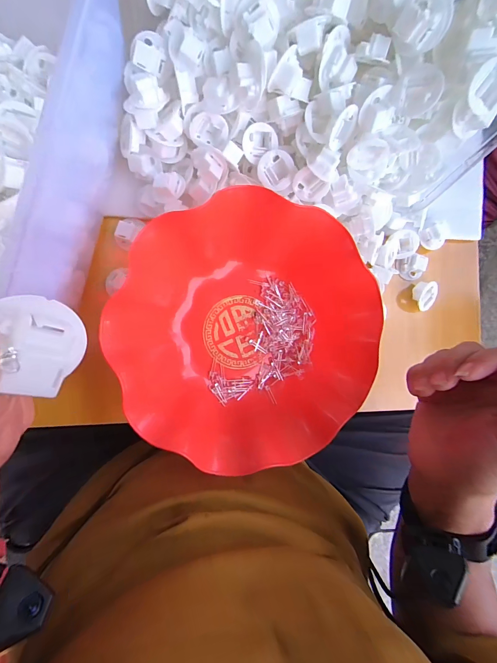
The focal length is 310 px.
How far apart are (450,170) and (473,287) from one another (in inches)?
6.27

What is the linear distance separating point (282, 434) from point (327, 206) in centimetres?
21.7

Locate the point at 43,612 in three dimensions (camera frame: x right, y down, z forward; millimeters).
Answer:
(-114, 156, 174)

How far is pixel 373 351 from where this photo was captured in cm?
28.0

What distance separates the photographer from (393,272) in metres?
0.33

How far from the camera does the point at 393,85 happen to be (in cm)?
24.2

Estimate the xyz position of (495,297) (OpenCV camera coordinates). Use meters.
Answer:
(0.777, -0.105, 0.985)

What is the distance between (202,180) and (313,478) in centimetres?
32.7

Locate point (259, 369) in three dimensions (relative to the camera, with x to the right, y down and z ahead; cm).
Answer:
(1.1, 4.0, 32.4)

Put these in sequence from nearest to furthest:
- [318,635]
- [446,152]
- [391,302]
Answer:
[318,635] < [446,152] < [391,302]

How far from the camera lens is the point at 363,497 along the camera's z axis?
393 millimetres

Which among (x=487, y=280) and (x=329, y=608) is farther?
(x=487, y=280)

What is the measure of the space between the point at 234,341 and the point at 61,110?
227 millimetres

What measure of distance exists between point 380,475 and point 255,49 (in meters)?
0.45

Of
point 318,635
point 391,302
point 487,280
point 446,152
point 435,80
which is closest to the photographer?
point 318,635

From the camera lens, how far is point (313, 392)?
0.30 m

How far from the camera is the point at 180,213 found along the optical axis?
233 millimetres

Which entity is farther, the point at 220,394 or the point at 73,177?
the point at 220,394

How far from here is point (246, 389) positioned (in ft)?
1.05

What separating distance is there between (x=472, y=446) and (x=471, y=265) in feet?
0.86

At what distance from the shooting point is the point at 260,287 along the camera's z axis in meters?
0.32

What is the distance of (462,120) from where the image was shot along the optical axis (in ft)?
0.80

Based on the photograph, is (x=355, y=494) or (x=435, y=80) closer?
(x=435, y=80)
